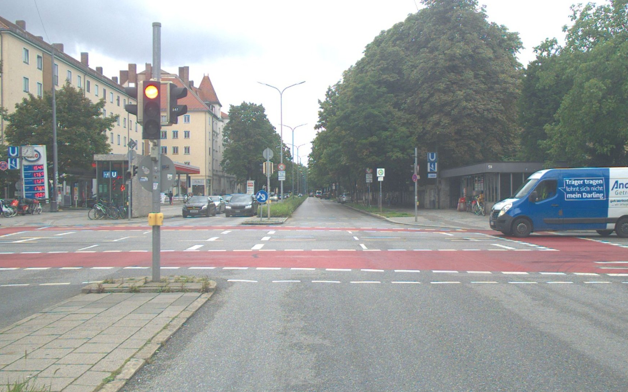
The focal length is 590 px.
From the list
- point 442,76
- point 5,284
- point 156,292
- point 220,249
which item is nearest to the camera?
point 156,292

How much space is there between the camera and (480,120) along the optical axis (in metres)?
46.7

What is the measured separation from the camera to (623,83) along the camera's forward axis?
27709 mm

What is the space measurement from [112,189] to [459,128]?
84.9ft

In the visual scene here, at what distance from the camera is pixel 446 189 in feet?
154

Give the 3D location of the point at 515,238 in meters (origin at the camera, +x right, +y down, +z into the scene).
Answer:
(6.91, 1.39, 19.90)

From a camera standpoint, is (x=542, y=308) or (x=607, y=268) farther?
(x=607, y=268)

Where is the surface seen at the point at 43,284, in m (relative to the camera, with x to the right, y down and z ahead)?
(-4.64, 1.45, 10.16)

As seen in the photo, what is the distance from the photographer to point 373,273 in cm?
1132

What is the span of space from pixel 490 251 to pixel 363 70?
39747 millimetres

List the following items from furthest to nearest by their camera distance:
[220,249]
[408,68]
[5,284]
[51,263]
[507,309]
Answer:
[408,68] > [220,249] > [51,263] > [5,284] > [507,309]

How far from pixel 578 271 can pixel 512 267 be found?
1.26m

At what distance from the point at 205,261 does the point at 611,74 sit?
2076 centimetres

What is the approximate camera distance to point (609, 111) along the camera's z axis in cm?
2738

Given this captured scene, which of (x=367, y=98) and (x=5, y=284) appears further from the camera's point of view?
(x=367, y=98)

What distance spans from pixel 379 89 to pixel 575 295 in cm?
4049

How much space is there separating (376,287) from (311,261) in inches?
157

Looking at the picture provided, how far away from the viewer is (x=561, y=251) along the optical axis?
15.4 metres

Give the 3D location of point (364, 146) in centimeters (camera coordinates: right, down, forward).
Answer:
(407, -379, 4720)

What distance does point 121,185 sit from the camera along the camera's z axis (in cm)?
3664

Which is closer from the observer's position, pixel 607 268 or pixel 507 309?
pixel 507 309

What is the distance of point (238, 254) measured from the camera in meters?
14.5

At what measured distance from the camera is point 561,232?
76.9ft
